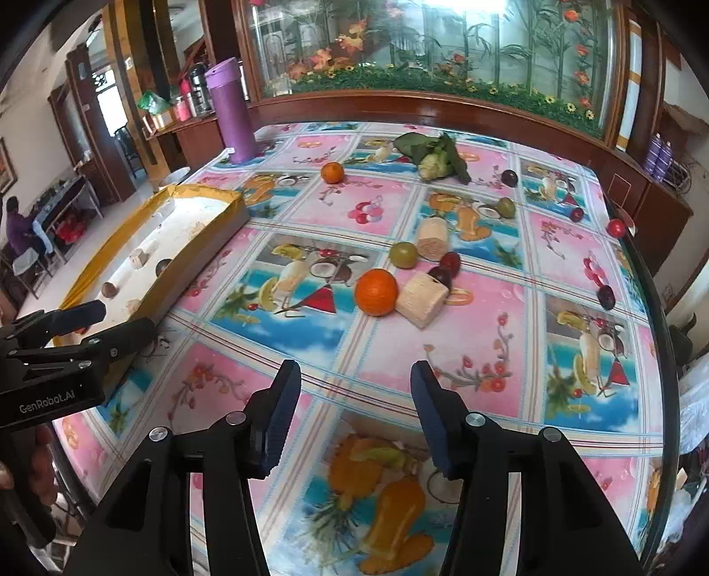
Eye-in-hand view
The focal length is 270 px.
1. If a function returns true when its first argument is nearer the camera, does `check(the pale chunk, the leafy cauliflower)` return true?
yes
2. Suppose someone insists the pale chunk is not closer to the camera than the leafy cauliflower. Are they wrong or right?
wrong
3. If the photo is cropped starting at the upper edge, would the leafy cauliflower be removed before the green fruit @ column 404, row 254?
yes
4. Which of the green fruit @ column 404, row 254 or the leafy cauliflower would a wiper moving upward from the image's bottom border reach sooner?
the green fruit
